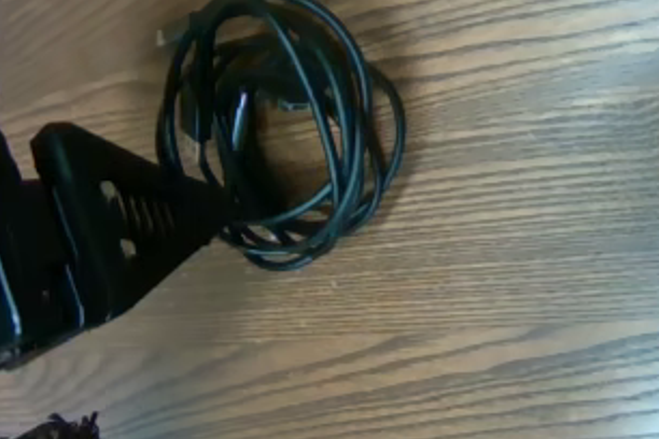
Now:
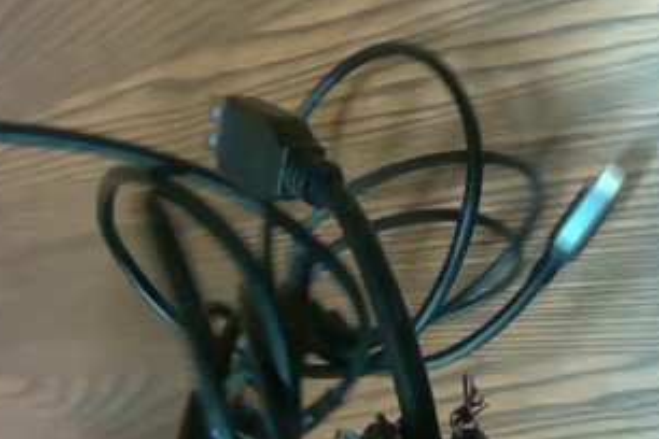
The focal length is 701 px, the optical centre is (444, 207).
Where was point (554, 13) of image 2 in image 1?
[461, 35]
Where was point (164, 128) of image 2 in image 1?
[129, 124]
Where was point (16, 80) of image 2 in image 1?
out of view
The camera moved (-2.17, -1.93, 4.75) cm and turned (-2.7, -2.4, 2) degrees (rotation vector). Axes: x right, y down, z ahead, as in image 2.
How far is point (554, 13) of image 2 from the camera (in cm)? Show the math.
Same point in image 1: (461, 35)
Lens distortion: small
With the camera's turn undone = (461, 35) rotated by (2.7, 2.4, -2) degrees = (484, -2)
Parallax in x = 484 - 554 = -70 px
Pixels from centre = 484 - 444 = 40 px
Depth = (focal length × move right - pixels from centre × move ahead) / parallax = (701 × (-2.17) - 40 × 4.75) / (-70) = (-1521.17 - 190) / (-70) = -1711.17 / (-70) = 24.4 cm
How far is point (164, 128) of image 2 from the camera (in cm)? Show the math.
Same point in image 1: (129, 124)
Lens distortion: small
With the camera's turn undone = (129, 124) rotated by (2.7, 2.4, -2) degrees = (159, 103)
Parallax in y = 103 - 128 = -25 px
Pixels from centre = 103 - 207 = -104 px
Depth = (focal length × move down - pixels from centre × move ahead) / parallax = (701 × (-1.93) - (-104) × 4.75) / (-25) = (-1352.93 - (-494)) / (-25) = -858.93 / (-25) = 34.4 cm
